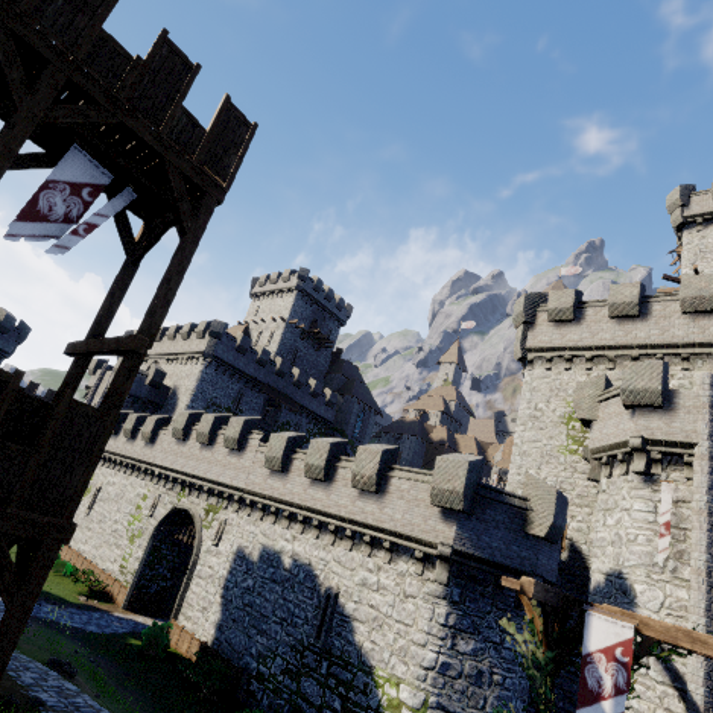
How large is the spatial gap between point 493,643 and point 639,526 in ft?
23.0

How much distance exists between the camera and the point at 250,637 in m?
22.1

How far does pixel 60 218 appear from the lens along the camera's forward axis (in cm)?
1097

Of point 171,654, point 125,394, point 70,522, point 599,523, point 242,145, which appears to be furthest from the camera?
point 171,654

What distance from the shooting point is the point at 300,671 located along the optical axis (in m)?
20.0

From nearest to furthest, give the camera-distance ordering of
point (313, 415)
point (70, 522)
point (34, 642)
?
point (70, 522)
point (34, 642)
point (313, 415)

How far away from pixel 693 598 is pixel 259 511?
1788 centimetres

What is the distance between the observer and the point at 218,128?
1144cm

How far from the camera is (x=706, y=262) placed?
36486 millimetres

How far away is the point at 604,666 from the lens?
9861mm

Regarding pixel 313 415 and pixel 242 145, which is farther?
pixel 313 415

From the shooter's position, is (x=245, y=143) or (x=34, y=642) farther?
(x=34, y=642)

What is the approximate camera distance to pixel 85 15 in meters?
9.00

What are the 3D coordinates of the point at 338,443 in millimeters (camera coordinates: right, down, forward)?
(-1021, 4149, 23548)

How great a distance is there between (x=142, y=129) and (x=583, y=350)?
24.0 meters

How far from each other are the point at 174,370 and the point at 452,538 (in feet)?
130

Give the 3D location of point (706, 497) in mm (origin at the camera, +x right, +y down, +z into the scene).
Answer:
(11871, 4836, 18147)

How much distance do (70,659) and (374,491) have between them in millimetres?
12568

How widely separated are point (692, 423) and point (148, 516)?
29472 millimetres

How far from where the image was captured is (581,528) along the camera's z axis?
23.5 metres

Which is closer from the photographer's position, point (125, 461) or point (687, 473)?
point (687, 473)

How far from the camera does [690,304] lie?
24.4m

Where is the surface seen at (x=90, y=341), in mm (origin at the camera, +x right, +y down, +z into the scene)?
(-6417, -370, 11068)
